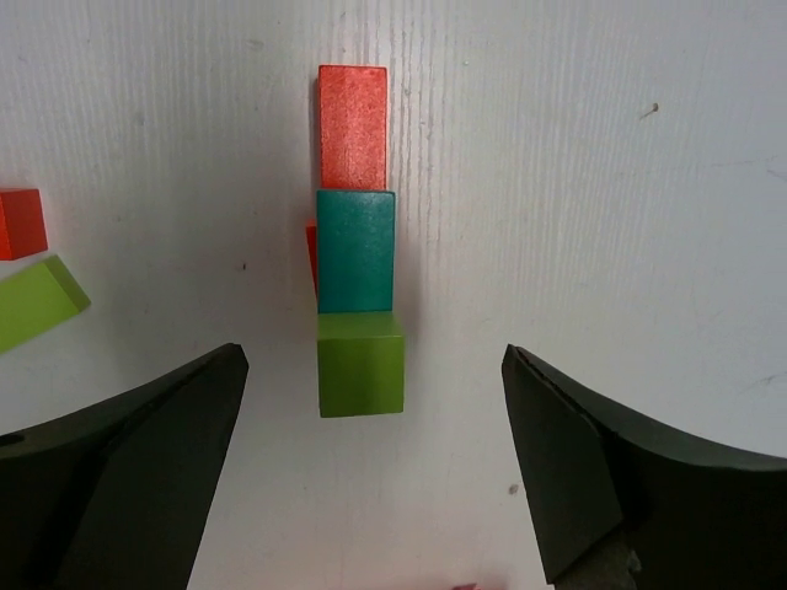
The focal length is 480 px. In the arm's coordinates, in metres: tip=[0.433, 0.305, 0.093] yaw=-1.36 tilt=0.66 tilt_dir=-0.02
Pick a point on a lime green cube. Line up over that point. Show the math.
Lime green cube: at (359, 363)
Going straight down, the gripper lands at: (373, 355)
Error right in the image ≈ -0.006 m
Error up in the image ≈ 0.002 m
Image right, in the arm's axes = (cos(yaw), sin(yaw)) = (cos(-1.36), sin(-1.36)) = (0.209, -0.978)
Image up, in the arm's axes = (-sin(yaw), cos(yaw)) = (0.978, 0.209)
Move = error right × image right + error up × image up = -0.006 × (0.209, -0.978) + 0.002 × (0.978, 0.209) = (0.001, 0.006) m
Goal = tip + move = (0.433, 0.305) + (0.001, 0.006) = (0.434, 0.311) m
Distance to move = √(0.001² + 0.006²) = 0.006 m
Lined up already (within 0.02 m)? 0.006 < 0.02, so yes
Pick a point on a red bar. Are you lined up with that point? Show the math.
Red bar: at (353, 125)
Going straight down, the gripper lands at: (373, 355)
Error right in the image ≈ -0.001 m
Error up in the image ≈ 0.073 m
Image right, in the arm's axes = (cos(yaw), sin(yaw)) = (cos(-1.36), sin(-1.36)) = (0.209, -0.978)
Image up, in the arm's axes = (-sin(yaw), cos(yaw)) = (0.978, 0.209)
Move = error right × image right + error up × image up = -0.001 × (0.209, -0.978) + 0.073 × (0.978, 0.209) = (0.071, 0.016) m
Goal = tip + move = (0.433, 0.305) + (0.071, 0.016) = (0.504, 0.321) m
Distance to move = √(0.071² + 0.016²) = 0.073 m
Lined up (within 0.02 m)? 0.073 ≥ 0.02, so no
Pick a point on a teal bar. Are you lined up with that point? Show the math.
Teal bar: at (354, 250)
Going straight down, the gripper lands at: (373, 355)
Error right in the image ≈ -0.004 m
Error up in the image ≈ 0.030 m
Image right, in the arm's axes = (cos(yaw), sin(yaw)) = (cos(-1.36), sin(-1.36)) = (0.209, -0.978)
Image up, in the arm's axes = (-sin(yaw), cos(yaw)) = (0.978, 0.209)
Move = error right × image right + error up × image up = -0.004 × (0.209, -0.978) + 0.030 × (0.978, 0.209) = (0.029, 0.010) m
Goal = tip + move = (0.433, 0.305) + (0.029, 0.010) = (0.462, 0.315) m
Distance to move = √(0.029² + 0.010²) = 0.031 m
Lined up (within 0.02 m)? 0.031 ≥ 0.02, so no
